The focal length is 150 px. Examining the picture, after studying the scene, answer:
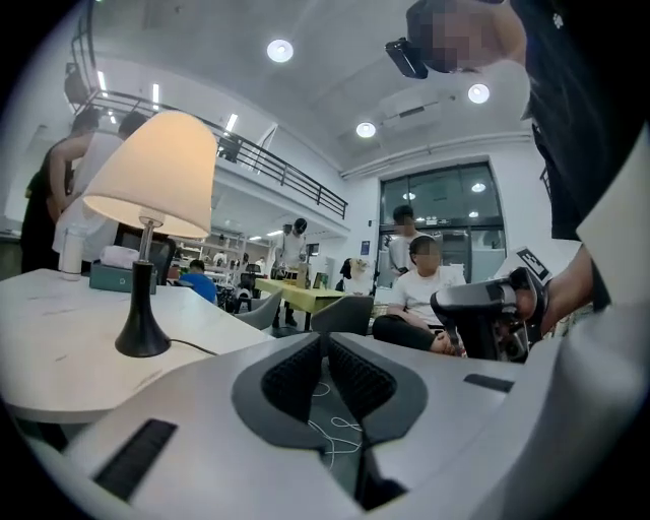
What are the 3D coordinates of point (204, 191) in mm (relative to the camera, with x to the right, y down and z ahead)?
(-173, -99, 178)

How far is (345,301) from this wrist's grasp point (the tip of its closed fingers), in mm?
705

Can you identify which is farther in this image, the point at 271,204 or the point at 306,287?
the point at 271,204

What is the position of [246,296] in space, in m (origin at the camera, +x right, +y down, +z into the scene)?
(-1.433, 0.662, 2.595)

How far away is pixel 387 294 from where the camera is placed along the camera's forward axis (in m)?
3.735

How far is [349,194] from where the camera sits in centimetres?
513.6

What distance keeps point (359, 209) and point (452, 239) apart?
287.3 cm

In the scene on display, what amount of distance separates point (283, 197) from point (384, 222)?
3029mm

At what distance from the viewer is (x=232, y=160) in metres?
2.611

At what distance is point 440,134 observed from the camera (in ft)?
9.460

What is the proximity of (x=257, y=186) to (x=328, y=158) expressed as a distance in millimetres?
2784

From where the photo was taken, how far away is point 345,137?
13.124 feet

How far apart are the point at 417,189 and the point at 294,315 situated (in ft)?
15.525

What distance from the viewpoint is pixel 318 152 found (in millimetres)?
4194

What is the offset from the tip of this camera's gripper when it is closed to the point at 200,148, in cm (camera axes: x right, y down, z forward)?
(-18.6, -21.3, 4.5)

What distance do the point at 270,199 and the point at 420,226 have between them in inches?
151.37

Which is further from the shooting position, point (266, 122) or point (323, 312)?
point (266, 122)

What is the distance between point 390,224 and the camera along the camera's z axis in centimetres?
432.8

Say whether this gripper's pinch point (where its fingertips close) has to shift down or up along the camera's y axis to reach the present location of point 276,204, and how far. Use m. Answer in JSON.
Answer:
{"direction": "up", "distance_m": 1.288}

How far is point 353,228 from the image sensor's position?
4.856 m

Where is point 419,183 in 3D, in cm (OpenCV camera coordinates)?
(286.2, -231.0, 390.5)

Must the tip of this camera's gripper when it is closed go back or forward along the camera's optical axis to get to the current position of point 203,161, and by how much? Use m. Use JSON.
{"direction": "forward", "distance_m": 0.057}

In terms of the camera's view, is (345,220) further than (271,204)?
Yes

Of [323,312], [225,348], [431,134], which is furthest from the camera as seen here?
[431,134]

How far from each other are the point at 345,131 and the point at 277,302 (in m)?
5.076

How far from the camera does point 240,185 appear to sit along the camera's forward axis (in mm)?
2605

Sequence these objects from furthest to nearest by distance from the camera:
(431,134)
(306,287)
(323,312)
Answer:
(431,134)
(306,287)
(323,312)
